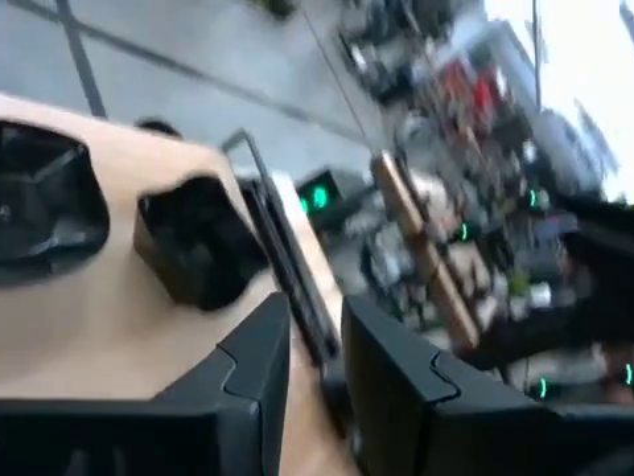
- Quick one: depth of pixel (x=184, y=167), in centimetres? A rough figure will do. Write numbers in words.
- thirty-six centimetres
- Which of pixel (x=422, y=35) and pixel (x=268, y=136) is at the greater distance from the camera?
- pixel (x=422, y=35)
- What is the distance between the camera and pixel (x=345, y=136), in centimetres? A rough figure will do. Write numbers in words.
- four hundred thirty-five centimetres
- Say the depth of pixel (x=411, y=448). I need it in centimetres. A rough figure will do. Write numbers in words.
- seven centimetres
